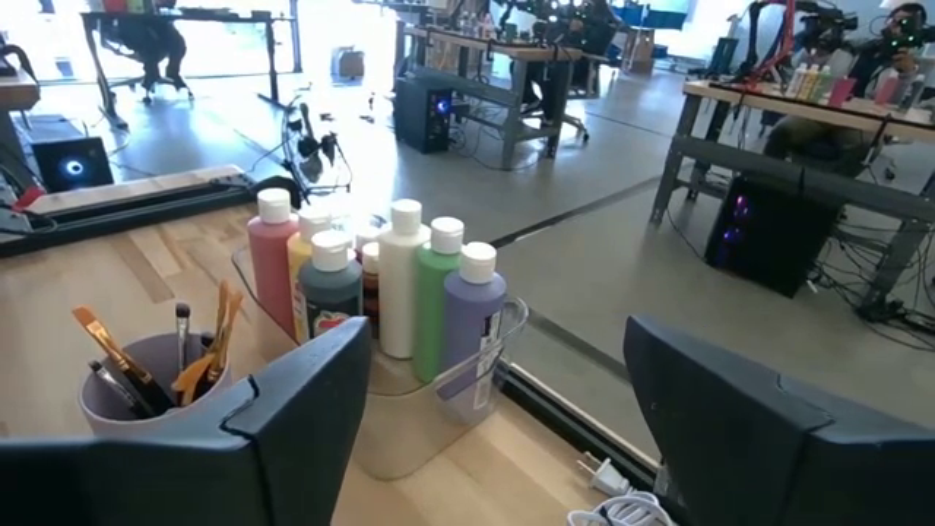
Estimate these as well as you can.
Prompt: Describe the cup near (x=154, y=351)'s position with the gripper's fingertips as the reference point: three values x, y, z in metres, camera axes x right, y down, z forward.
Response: [-0.212, 0.040, 0.197]

